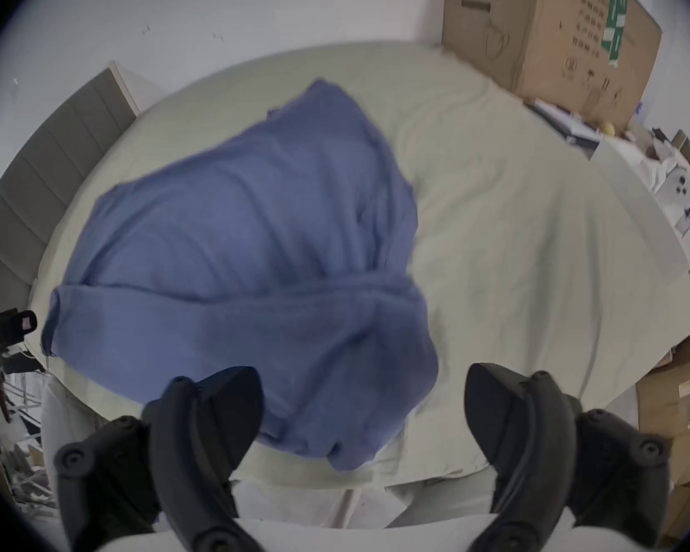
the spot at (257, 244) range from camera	24.6 centimetres
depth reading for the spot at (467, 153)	25.6 centimetres
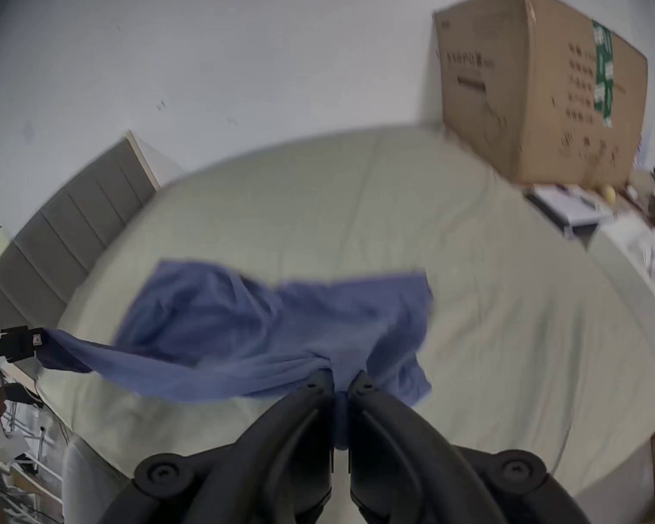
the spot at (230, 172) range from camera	89.6 centimetres
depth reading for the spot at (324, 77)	82.8 centimetres
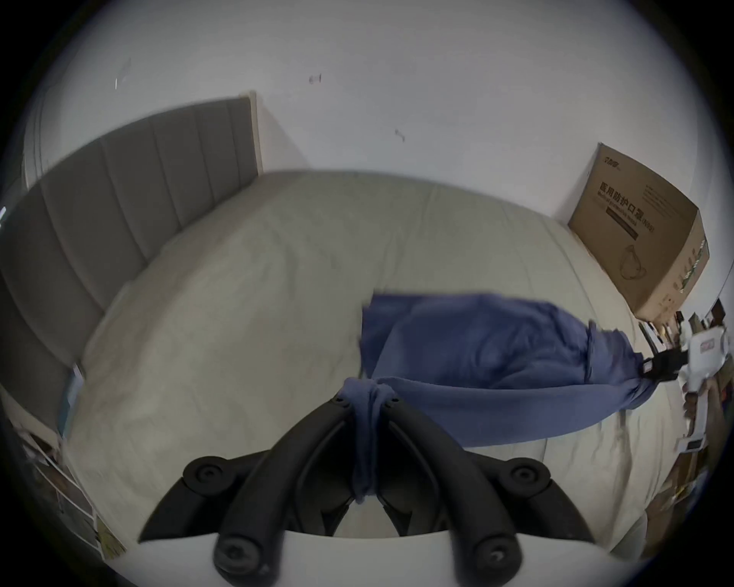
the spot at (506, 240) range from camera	48.7 centimetres
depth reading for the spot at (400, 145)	70.1 centimetres
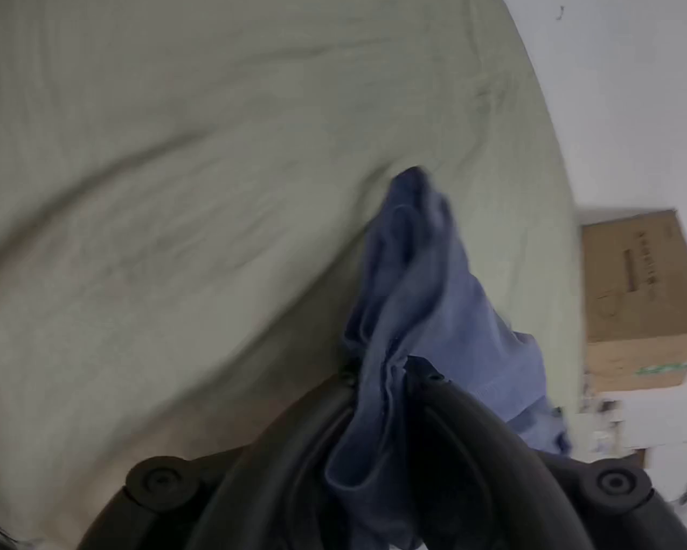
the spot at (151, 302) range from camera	8.6 centimetres
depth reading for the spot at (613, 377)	89.1 centimetres
